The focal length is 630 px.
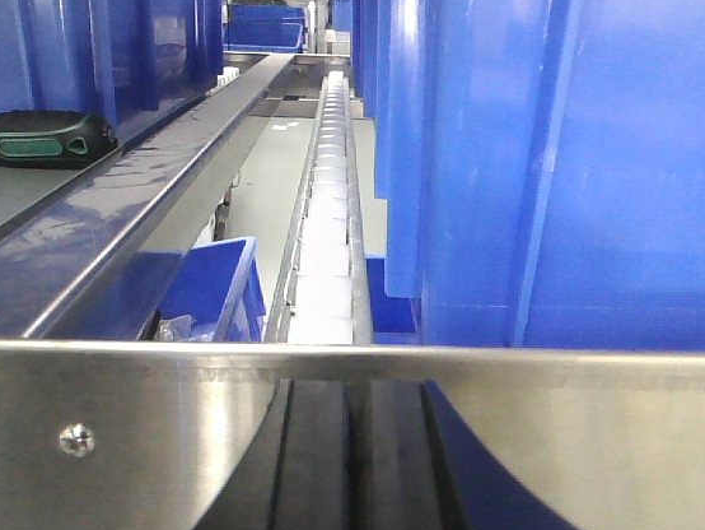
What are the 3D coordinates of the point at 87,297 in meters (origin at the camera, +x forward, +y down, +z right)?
(0.212, 0.011, -0.089)

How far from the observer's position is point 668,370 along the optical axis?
0.171m

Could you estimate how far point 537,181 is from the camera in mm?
183

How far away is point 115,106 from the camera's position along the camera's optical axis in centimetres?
40.6

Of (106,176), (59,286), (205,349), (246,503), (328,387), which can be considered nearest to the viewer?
(246,503)

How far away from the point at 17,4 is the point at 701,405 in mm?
382

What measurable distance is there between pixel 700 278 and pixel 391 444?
0.506ft

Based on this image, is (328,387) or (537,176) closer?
(328,387)

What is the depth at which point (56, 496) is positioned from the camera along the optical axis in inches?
6.51

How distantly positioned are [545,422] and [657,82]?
98 millimetres

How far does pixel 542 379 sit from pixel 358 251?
0.556 ft

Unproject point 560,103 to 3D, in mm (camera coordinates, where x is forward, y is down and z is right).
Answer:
(172, -44, 57)

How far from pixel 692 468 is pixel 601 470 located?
26mm

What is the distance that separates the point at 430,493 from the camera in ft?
0.261

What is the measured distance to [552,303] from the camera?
20.2 centimetres

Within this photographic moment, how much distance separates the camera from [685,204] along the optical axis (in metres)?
0.189

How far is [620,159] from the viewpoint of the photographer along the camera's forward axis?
183 mm

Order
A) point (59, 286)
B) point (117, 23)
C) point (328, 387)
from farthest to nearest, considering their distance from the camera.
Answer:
point (117, 23), point (59, 286), point (328, 387)

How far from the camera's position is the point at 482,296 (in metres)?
0.203

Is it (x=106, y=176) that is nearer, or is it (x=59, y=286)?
(x=59, y=286)

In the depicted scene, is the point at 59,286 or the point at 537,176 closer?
the point at 537,176

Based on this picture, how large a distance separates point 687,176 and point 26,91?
13.83 inches

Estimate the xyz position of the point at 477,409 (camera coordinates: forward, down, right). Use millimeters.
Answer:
(173, 40, 35)
